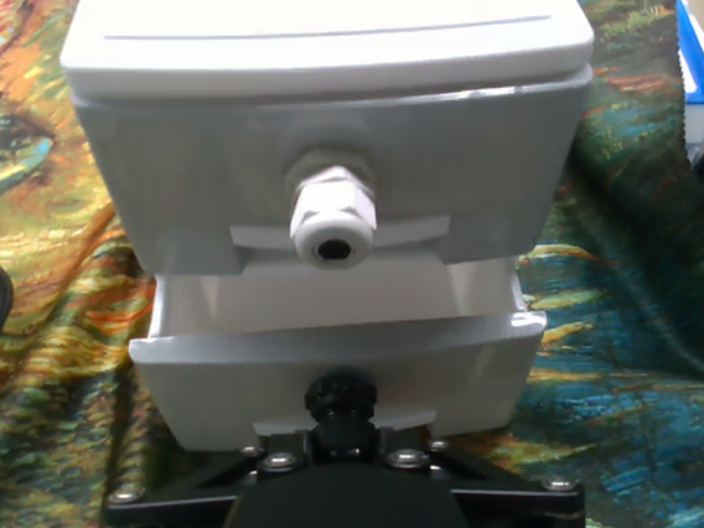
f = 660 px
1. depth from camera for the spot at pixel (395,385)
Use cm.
Approximately 24.0 cm.
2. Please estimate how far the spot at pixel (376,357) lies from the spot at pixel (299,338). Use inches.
Approximately 1.0 in.
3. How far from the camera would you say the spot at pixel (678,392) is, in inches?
Approximately 12.9 in.
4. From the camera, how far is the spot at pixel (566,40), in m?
Approximately 0.208 m.
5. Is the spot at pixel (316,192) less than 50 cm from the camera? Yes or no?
Yes.
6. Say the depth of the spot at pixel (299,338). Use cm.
Approximately 22.4 cm.
